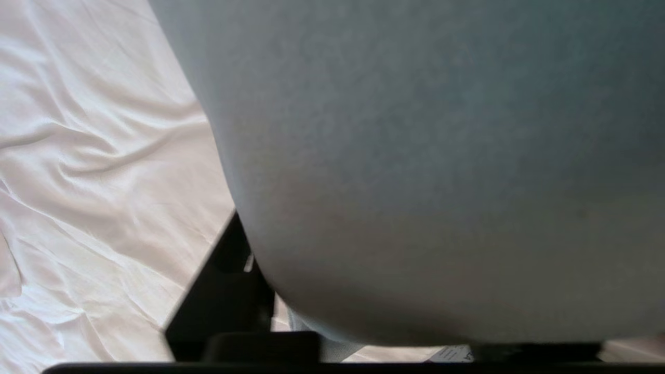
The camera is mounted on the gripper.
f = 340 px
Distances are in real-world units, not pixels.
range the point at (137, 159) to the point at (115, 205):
6.2 cm.
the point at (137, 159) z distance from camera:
29.2 cm.
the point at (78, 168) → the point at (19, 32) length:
11.8 cm.
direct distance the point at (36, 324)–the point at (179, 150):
38.1 cm.
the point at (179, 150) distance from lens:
27.7 cm.
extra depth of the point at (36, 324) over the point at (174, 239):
12.9 cm.
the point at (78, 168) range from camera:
31.2 cm.
